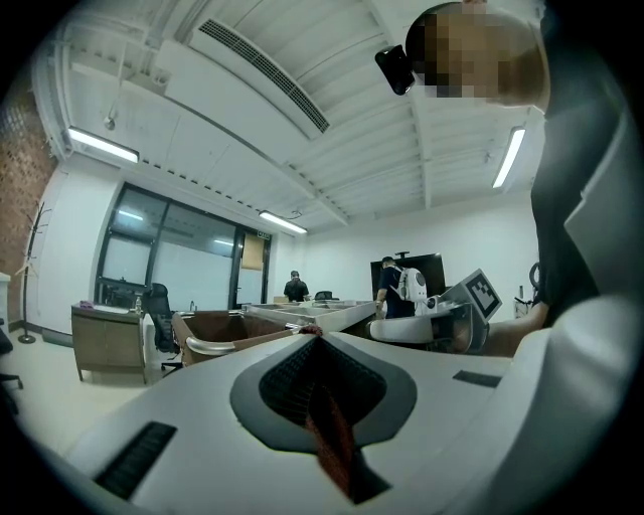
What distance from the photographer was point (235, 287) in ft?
10.613

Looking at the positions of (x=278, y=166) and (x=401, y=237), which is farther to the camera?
(x=401, y=237)

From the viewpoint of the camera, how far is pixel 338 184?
2644 millimetres

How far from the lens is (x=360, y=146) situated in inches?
71.06

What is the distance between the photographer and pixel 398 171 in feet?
7.198

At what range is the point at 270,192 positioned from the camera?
283.5 centimetres

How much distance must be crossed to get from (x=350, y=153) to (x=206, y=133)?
1990 mm

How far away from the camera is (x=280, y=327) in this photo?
46.6cm

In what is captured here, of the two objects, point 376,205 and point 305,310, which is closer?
point 305,310

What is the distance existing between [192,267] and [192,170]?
1844mm

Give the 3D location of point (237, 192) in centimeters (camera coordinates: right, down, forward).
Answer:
(-170.4, -129.8, 276.1)

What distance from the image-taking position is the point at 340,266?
3.829 meters

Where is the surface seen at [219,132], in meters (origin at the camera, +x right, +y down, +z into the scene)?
(-1.128, -1.380, 1.223)

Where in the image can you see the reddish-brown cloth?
(330, 438)

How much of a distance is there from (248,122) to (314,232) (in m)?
3.571

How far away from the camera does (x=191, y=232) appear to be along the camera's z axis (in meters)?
2.575

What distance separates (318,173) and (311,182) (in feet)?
0.890

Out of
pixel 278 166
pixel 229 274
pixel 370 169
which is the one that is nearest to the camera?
pixel 278 166
